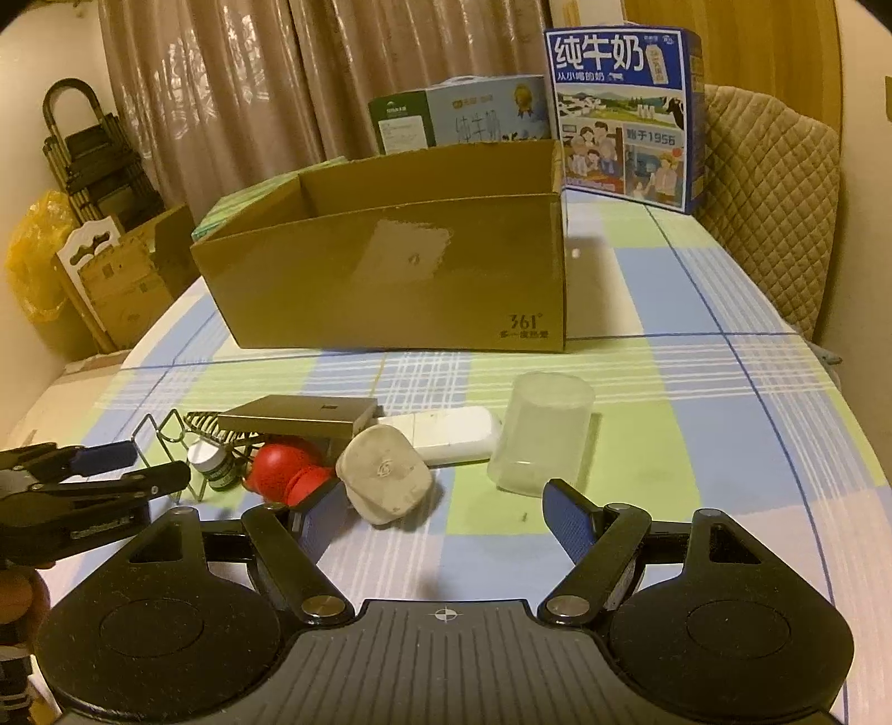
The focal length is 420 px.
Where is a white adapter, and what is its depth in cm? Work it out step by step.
Pixel: (385, 474)
Edge pixels: (353, 438), (411, 511)
Size in pixels = sqrt((411 - 353)^2 + (511 - 438)^2) = 93 px
Real size: about 5.1 cm
Depth = focal length * real size / size in pixels = 420 * 5.1 / 93 = 23.0 cm
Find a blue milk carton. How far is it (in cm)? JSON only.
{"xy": [625, 112], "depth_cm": 45.9}
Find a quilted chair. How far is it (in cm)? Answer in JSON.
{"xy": [770, 212], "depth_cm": 53.4}
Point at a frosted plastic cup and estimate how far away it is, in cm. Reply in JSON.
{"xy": [541, 441], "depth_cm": 23.9}
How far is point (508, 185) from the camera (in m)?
0.43
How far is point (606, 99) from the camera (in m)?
0.46
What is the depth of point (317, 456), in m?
0.24
